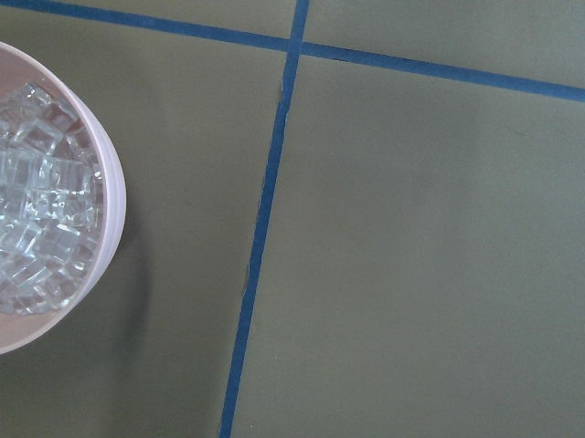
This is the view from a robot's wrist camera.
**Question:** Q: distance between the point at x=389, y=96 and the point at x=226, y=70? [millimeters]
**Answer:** 132 mm

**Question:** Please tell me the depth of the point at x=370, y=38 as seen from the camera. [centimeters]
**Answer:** 33.4 cm

